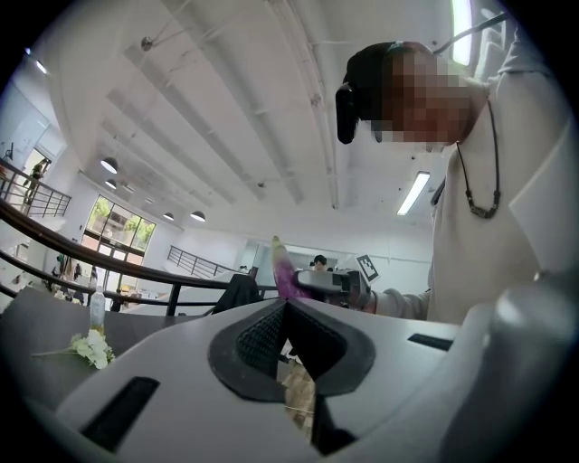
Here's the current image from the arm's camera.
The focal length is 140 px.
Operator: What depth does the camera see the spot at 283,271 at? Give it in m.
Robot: 0.22
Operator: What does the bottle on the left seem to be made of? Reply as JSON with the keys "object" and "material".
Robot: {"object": "bottle", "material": "clear plastic or glass"}
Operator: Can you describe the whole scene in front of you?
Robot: I'm in a bright, white-walled indoor space with a high ceiling, hanging lamps, railings and large windows. A person in a dark cap and a light top is on the right, with a gripper-like device and a purple object with a pale tip near the middle of the view. On the left, a clear bottle and a white flower are on a grey surface.
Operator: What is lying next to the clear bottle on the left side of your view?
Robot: A white flower with a green stem
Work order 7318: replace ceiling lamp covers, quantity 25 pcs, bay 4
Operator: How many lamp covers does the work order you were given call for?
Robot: 25 pcs
